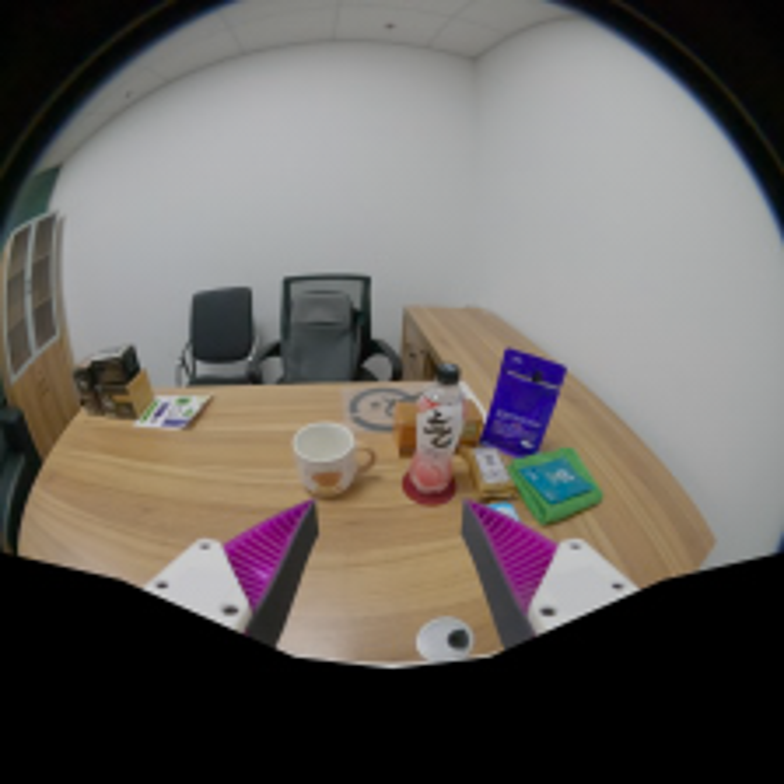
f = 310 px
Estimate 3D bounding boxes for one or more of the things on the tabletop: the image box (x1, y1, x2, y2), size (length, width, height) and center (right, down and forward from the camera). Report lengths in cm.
white mug: [294, 424, 374, 497], [10.8, 9.5, 8.8], [-9.0, 11.0, 45.7] cm
small brown snack packet: [462, 448, 518, 500], [10.9, 6.8, 3.3], [16.4, 13.8, 49.3] cm

